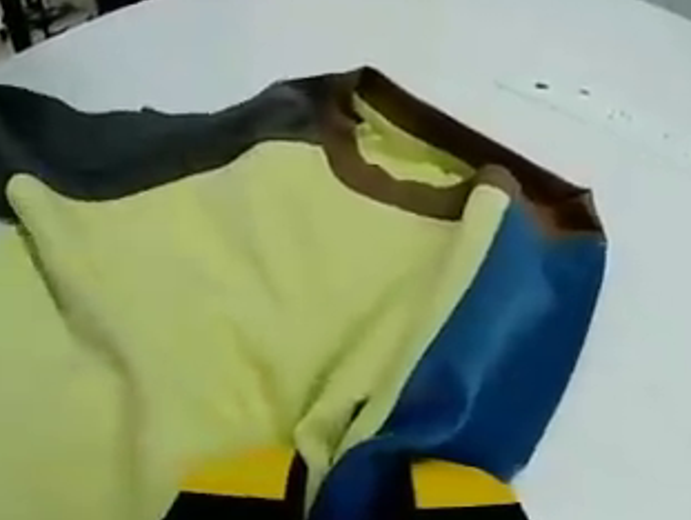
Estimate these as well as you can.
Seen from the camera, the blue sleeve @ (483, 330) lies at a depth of 4.9 in.
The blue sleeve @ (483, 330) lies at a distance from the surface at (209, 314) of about 3.4 in.
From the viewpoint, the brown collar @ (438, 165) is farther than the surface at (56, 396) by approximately 3.1 in.
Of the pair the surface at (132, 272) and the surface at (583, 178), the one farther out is the surface at (583, 178).
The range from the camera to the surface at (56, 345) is 5.8 in.
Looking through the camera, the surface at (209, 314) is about 5.9 in away.
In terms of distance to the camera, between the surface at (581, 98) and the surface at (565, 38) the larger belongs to the surface at (565, 38).
